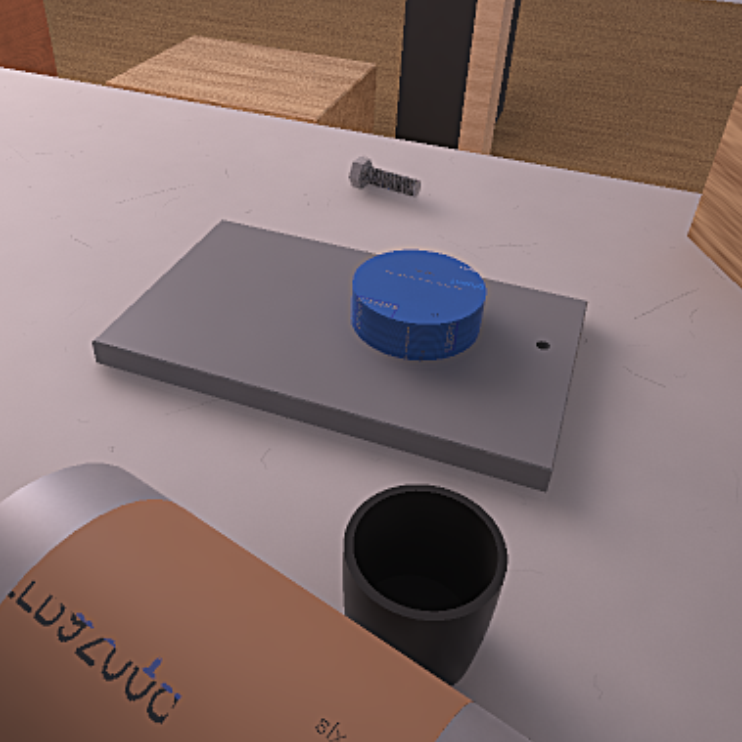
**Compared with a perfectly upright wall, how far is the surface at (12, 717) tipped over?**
40 deg.

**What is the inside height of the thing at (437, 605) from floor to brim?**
1 inch.

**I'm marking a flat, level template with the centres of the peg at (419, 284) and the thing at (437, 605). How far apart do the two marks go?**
4 inches.

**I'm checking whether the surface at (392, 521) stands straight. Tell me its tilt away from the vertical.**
2 deg.

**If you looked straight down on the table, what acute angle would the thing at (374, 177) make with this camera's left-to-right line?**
29 deg.

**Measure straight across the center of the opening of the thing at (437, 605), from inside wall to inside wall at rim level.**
1 inch.

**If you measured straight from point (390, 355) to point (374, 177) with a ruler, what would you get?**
5 inches.

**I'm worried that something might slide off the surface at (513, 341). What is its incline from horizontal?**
0 deg.

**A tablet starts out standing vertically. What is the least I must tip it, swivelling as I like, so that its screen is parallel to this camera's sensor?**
40 deg.

